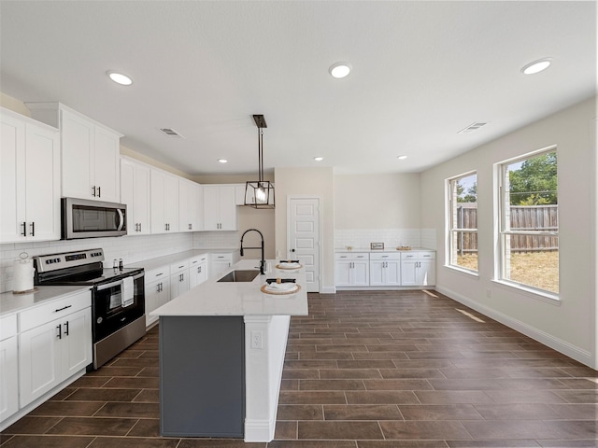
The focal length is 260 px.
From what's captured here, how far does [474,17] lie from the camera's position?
1.47m

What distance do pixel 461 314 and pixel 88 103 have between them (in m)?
5.49

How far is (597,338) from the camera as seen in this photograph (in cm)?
244

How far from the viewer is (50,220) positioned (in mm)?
2344

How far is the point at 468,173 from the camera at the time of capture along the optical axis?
4.38 m

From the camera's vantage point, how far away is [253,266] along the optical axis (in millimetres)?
3430

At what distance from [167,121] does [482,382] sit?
13.6 feet

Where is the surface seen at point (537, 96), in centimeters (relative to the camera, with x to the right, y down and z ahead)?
(226, -121, 242)

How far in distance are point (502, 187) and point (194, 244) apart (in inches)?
235

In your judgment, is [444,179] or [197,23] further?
[444,179]

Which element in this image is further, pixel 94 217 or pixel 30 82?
pixel 94 217

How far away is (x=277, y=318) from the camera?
7.68ft

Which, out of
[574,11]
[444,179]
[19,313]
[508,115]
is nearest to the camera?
[574,11]

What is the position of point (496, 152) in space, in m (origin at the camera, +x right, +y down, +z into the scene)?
(2.83, -1.02, 3.67)

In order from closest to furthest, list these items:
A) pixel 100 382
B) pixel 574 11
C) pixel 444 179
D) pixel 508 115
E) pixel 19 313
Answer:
pixel 574 11 → pixel 19 313 → pixel 100 382 → pixel 508 115 → pixel 444 179

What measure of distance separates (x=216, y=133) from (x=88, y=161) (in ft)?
4.62

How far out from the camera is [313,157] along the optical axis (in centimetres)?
450

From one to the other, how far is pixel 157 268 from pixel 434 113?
4.08m

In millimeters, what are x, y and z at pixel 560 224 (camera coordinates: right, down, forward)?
(2862, 5, 2809)

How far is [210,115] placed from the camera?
2.76 m

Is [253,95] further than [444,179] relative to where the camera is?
No

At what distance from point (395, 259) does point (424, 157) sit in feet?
7.16

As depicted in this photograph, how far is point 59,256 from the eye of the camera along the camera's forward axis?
264 cm
